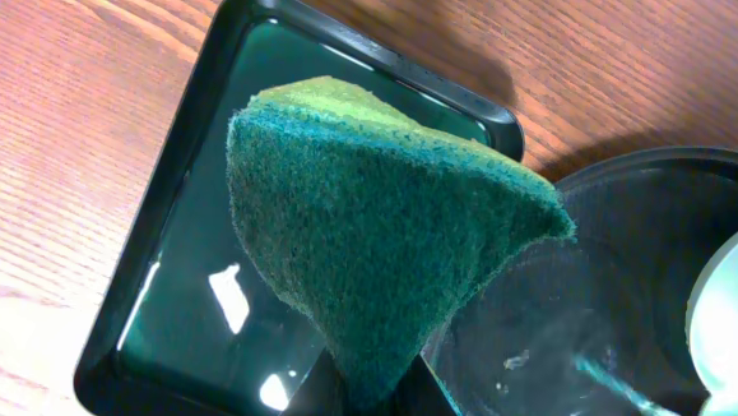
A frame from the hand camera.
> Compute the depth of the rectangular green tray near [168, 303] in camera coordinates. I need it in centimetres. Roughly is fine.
The range from the camera to the rectangular green tray near [168, 303] is 28cm.
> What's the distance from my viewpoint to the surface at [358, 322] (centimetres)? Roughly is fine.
The surface at [358, 322] sits 7cm from the camera.
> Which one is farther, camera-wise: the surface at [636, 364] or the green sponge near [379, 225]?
Out of the surface at [636, 364] and the green sponge near [379, 225], the one further from the camera is the surface at [636, 364].
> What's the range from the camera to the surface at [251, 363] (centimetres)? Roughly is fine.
Measured from the camera, the surface at [251, 363] is 29cm away.
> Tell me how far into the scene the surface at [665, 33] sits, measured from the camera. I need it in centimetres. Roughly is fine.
The camera depth at the surface at [665, 33] is 28cm.
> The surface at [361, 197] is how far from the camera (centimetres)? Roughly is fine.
The estimated depth of the surface at [361, 197] from the camera is 7cm.
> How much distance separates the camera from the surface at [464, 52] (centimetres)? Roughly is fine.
The camera sees the surface at [464, 52] at a depth of 27cm.
